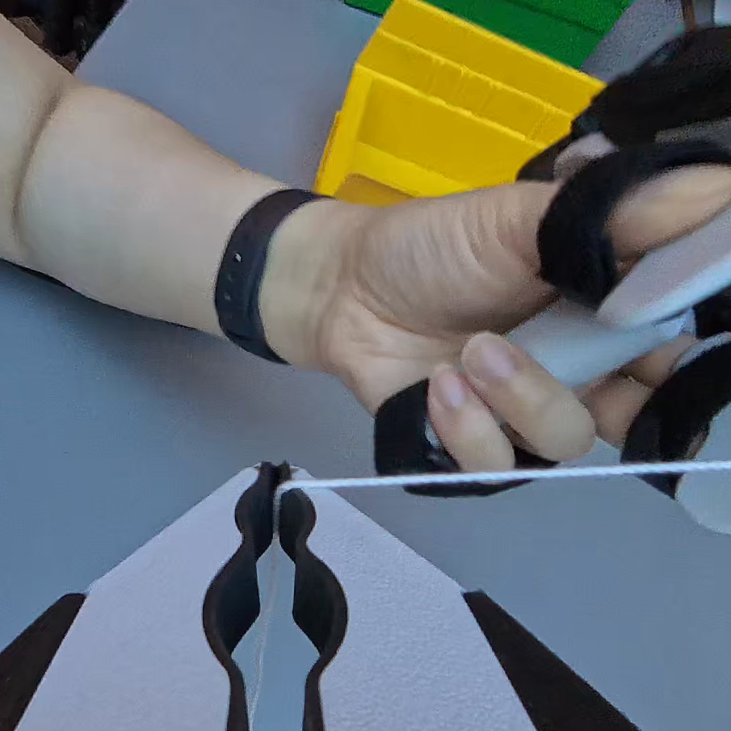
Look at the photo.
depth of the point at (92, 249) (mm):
329
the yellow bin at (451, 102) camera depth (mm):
585
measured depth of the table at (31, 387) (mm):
351
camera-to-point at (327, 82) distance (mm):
655
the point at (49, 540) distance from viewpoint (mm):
300
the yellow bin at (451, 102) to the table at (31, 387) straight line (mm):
396
